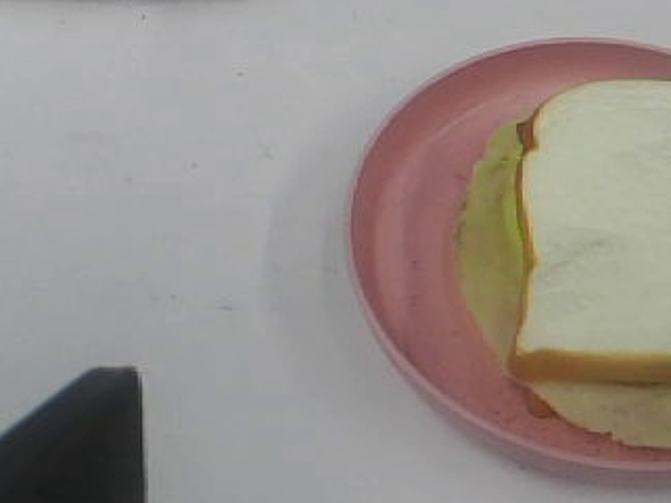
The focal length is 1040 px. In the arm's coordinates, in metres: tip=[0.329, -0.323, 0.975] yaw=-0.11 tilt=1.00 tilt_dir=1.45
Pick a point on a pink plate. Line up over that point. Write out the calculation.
Pink plate: pixel (408, 232)
Going straight down, the gripper lands: below the image
Offset right in the image ≈ -0.004 m
Offset up in the image ≈ 0.187 m
Image right, in the arm's axes = (cos(yaw), sin(yaw)) = (cos(-0.11), sin(-0.11)) = (0.994, -0.110)
Image up, in the arm's axes = (-sin(yaw), cos(yaw)) = (0.110, 0.994)
Move = offset right × image right + offset up × image up = -0.004 × (0.994, -0.110) + 0.187 × (0.110, 0.994) = (0.017, 0.186) m
Target = tip + move = (0.329, -0.323) + (0.017, 0.186) = (0.346, -0.137) m
Distance to move = √(0.017² + 0.186²) = 0.187 m
Lined up already (within 0.02 m)? 0.187 ≥ 0.02, so no
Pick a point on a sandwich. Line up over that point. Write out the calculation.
Sandwich: pixel (667, 241)
Going straight down, the gripper lands: below the image
Offset right in the image ≈ 0.090 m
Offset up in the image ≈ 0.155 m
Image right, in the arm's axes = (cos(yaw), sin(yaw)) = (cos(-0.11), sin(-0.11)) = (0.994, -0.110)
Image up, in the arm's axes = (-sin(yaw), cos(yaw)) = (0.110, 0.994)
Move = offset right × image right + offset up × image up = 0.090 × (0.994, -0.110) + 0.155 × (0.110, 0.994) = (0.107, 0.144) m
Target = tip + move = (0.329, -0.323) + (0.107, 0.144) = (0.436, -0.179) m
Distance to move = √(0.107² + 0.144²) = 0.179 m
Lined up already (within 0.02 m)? 0.179 ≥ 0.02, so no
